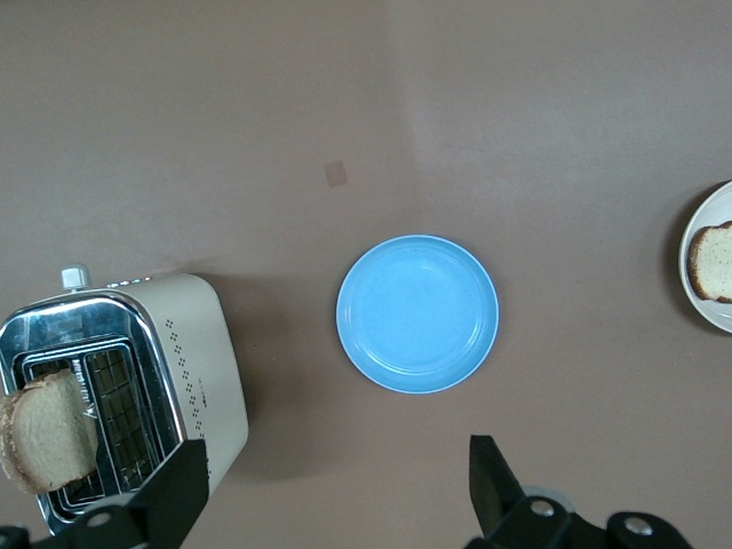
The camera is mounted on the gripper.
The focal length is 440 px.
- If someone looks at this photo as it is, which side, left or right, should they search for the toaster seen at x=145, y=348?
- left
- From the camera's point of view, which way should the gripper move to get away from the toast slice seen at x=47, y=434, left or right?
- right
